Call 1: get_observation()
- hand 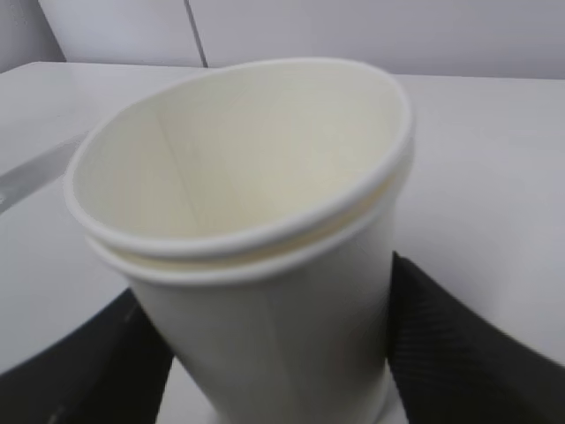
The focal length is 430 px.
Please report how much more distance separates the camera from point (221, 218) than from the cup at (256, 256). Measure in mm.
65 mm

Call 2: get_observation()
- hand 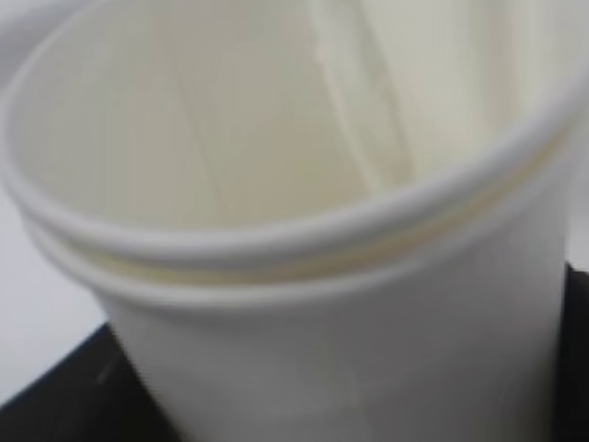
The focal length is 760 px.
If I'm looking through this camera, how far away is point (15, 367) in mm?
269 mm

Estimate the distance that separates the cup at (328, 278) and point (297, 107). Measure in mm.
63 mm

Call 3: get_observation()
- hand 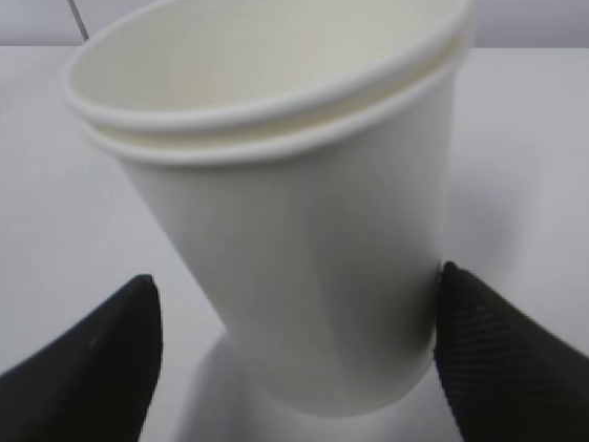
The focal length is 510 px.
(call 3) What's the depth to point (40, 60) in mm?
417 mm

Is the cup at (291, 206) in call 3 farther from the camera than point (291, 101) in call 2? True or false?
false

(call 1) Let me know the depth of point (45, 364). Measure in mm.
73 mm

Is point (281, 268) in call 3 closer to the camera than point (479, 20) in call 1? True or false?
true

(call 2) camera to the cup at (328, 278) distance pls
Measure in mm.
68 mm

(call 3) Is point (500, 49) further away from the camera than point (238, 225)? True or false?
true

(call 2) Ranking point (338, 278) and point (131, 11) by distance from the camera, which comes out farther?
point (131, 11)

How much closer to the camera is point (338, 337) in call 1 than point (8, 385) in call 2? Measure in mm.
177 mm

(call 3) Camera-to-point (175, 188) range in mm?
81 mm

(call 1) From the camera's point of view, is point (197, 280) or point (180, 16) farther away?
point (180, 16)

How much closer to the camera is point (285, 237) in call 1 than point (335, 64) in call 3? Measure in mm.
63 mm

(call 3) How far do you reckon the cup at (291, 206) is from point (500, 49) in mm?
232 mm

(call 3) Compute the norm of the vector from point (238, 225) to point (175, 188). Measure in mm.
11 mm

